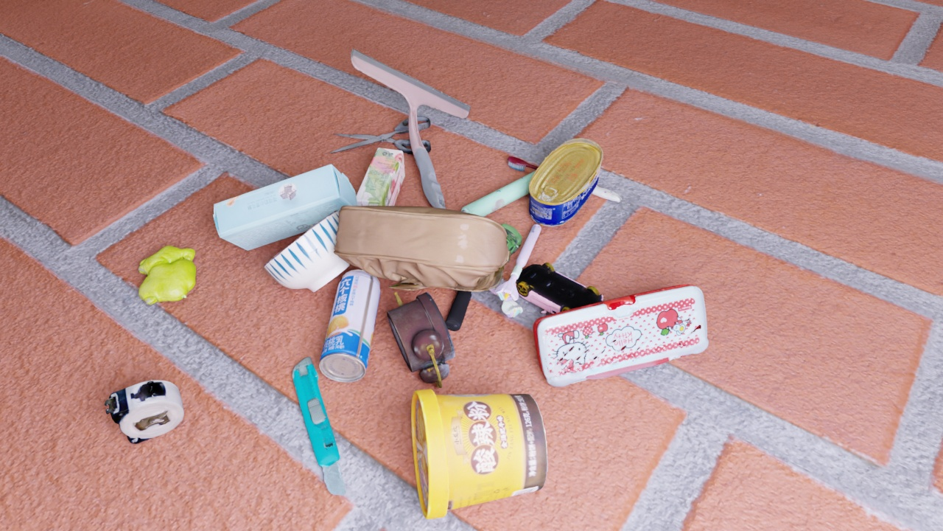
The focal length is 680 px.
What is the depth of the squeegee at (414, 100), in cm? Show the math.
Opposite edges: (356, 50), (445, 208)
Real span parallel to the image plane ≈ 27.5 cm
Span in the image = √((445 − 356)² + (208 − 50)²) = 181 px
Depth = focal length × real span ÷ span in the image = 680 × 27.5 ÷ 181 = 103.3 cm
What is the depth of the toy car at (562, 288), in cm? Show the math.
Opposite edges: (526, 266), (597, 302)
Real span parallel to the image plane ≈ 9.8 cm
Span in the image = √((597 − 526)² + (302 − 266)²) = 80 px
Depth = focal length × real span ÷ span in the image = 680 × 9.8 ÷ 80 = 83.3 cm
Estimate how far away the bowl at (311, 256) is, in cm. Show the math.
Opposite edges: (266, 270), (338, 213)
Real span parallel to the image plane ≈ 11.7 cm
Span in the image = √((338 − 266)² + (270 − 213)²) = 92 px
Depth = focal length × real span ÷ span in the image = 680 × 11.7 ÷ 92 = 86.5 cm
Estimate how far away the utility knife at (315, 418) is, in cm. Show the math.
Opposite edges: (300, 361), (338, 495)
Real span parallel to the image plane ≈ 15.1 cm
Span in the image = √((338 − 300)² + (495 − 361)²) = 139 px
Depth = focal length × real span ÷ span in the image = 680 × 15.1 ÷ 139 = 73.9 cm
